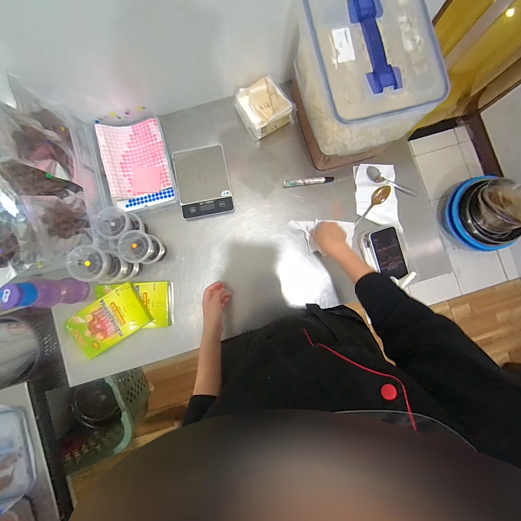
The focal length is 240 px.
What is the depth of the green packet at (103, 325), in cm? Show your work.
Opposite edges: (75, 342), (141, 300)
Physical size: about 20.5 cm
Size in the image = sqrt((141 - 75)^2 + (342 - 300)^2) = 78 px
Distance from the camera = focal length * physical size / size in the image = 240 * 20.5 / 78 = 63.1 cm
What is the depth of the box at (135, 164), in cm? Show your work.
Opposite edges: (126, 125), (147, 209)
Physical size: about 24.0 cm
Size in the image = sqrt((147 - 126)^2 + (209 - 125)^2) = 87 px
Distance from the camera = focal length * physical size / size in the image = 240 * 24.0 / 87 = 66.2 cm
